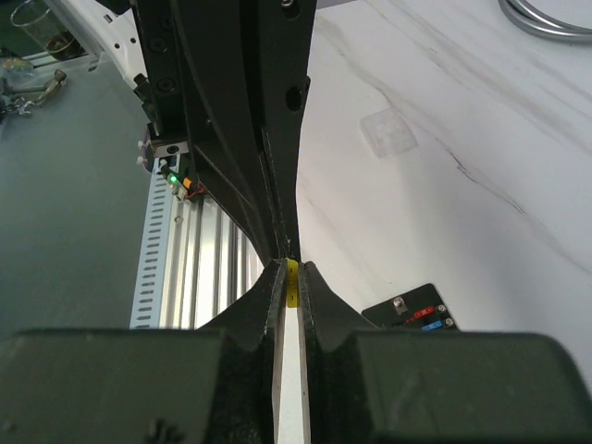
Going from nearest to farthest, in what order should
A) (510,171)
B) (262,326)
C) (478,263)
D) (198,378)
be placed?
1. (198,378)
2. (262,326)
3. (478,263)
4. (510,171)

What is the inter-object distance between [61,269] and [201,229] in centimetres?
21.6

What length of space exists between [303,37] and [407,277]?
32.5 cm

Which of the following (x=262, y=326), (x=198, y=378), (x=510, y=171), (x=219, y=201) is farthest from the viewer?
(x=510, y=171)

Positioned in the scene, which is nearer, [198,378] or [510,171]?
[198,378]

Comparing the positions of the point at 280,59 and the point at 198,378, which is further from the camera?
the point at 280,59

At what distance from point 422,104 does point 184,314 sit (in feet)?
1.40

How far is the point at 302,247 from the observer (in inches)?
17.77

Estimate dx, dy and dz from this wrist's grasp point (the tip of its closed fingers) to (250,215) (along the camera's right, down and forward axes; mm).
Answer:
(-17, -22, 19)

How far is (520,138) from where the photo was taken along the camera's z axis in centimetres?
45.5

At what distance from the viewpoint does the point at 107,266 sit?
0.50 metres

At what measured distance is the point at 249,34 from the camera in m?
0.13

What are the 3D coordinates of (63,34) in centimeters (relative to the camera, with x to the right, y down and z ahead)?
(-48.6, -39.2, 74.1)

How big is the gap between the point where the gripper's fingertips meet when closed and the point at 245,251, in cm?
32.5

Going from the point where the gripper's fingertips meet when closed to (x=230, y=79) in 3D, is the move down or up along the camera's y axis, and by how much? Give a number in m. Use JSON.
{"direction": "up", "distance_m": 0.071}

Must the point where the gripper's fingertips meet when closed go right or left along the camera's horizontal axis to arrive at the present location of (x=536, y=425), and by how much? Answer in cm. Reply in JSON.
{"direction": "right", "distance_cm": 2.5}

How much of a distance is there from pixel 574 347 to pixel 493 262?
0.10 meters

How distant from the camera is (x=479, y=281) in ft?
1.28

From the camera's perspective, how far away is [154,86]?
0.16m

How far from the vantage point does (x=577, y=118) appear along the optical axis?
0.45 meters

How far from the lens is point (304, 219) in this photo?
0.47 m

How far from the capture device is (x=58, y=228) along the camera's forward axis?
1.825 feet

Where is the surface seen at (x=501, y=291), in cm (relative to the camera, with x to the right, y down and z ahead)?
(21.4, 7.1, 38.0)

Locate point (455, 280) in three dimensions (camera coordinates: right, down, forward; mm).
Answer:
(171, 61, 395)

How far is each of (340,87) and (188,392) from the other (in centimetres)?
58.1

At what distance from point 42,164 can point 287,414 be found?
599 mm
